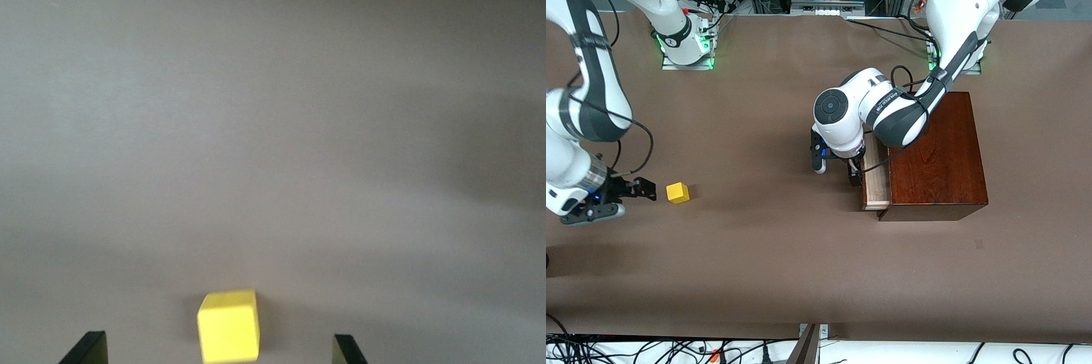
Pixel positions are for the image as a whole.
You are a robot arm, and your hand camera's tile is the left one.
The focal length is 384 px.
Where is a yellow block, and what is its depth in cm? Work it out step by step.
Pixel: (227, 328)
Edges: (225, 290), (232, 363)
Span in the image = √((232 − 225)² + (363 − 290)²) = 73 px
Actual span ≈ 6.8 cm
Distance = focal length × actual span / span in the image = 384 × 6.8 / 73 = 35.8 cm
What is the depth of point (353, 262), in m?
0.372
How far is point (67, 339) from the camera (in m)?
0.400
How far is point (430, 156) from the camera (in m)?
0.359
